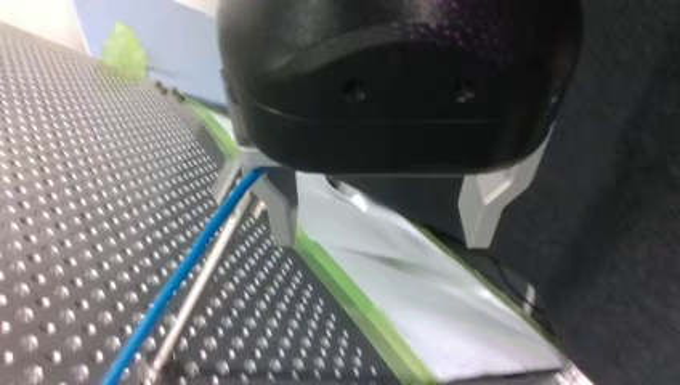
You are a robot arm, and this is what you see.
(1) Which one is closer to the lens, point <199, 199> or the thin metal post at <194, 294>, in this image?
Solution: The thin metal post at <194, 294>
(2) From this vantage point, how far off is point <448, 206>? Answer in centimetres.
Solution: Around 94.5cm
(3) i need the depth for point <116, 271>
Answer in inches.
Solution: Around 12.5in
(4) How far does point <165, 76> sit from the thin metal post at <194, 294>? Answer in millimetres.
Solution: Around 675mm
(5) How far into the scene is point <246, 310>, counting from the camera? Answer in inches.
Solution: Around 14.1in
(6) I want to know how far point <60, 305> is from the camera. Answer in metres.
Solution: Around 0.267m
